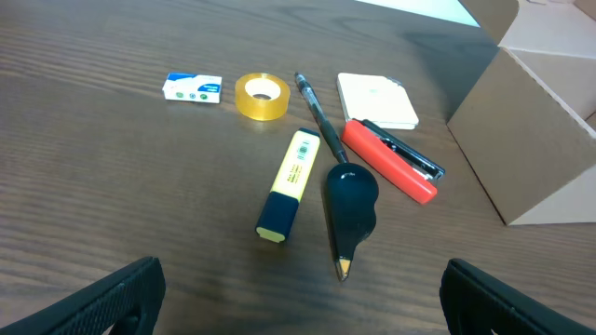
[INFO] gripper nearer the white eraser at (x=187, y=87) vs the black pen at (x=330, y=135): the black pen
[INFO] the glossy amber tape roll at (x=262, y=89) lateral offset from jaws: left: 0.039m
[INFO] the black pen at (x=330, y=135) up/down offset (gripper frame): down: 0.029m
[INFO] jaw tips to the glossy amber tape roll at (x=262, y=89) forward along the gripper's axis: 0.244m
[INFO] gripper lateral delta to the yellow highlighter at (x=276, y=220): left: 0.017m
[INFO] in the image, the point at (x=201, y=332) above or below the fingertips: below
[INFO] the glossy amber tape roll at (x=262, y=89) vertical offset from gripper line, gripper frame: up: 0.008m
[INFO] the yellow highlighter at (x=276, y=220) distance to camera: 0.219m
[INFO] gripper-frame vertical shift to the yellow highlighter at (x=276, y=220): down: 0.058m
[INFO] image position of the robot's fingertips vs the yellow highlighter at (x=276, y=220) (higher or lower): lower
